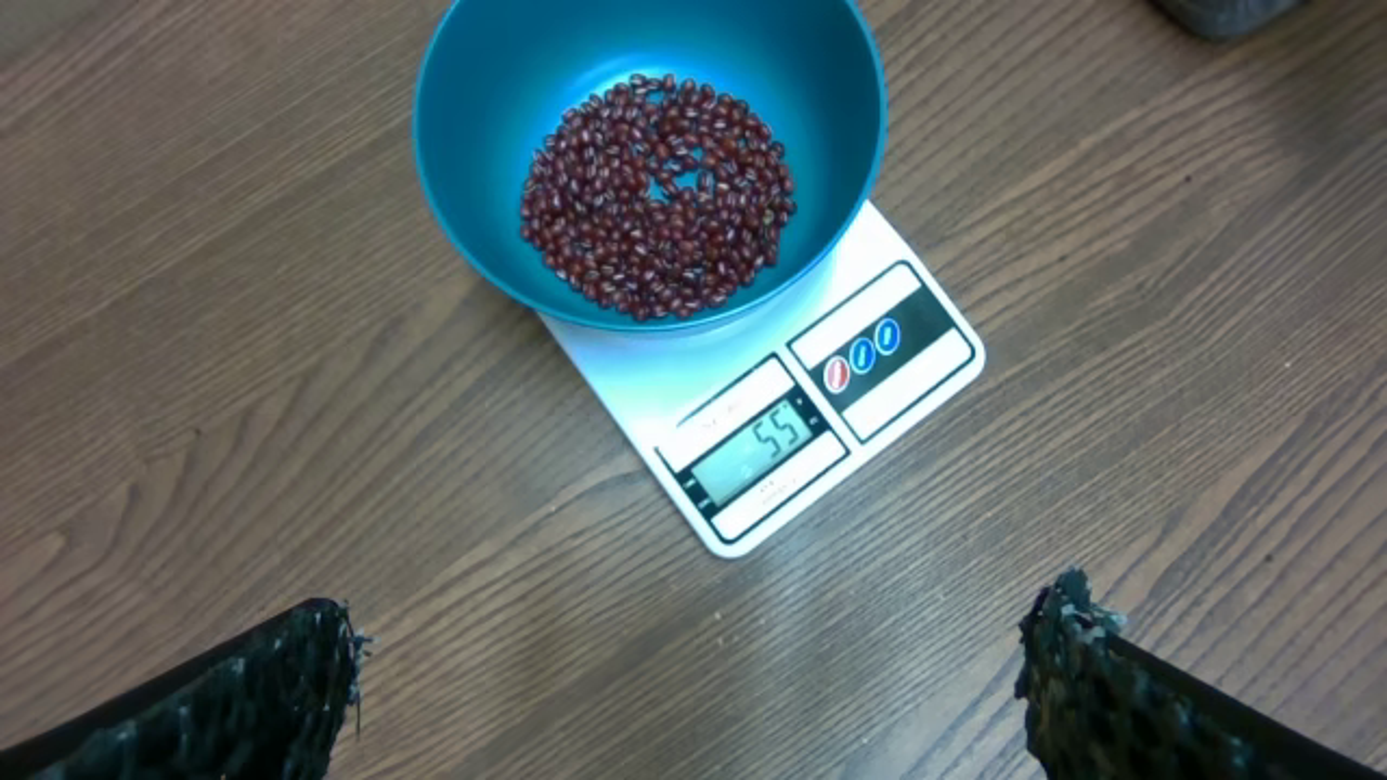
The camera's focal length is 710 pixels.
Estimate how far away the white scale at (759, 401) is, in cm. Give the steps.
Actual span ≈ 15.2 cm
Opposite edges: (634, 444), (907, 245)
Apparent span = sqrt((907 - 634)^2 + (444 - 245)^2) = 338 px
Distance from the camera = focal length * actual span / apparent span = 710 * 15.2 / 338 = 31.9 cm
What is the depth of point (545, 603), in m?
0.312
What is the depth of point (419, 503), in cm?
32.3
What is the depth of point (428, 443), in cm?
32.9
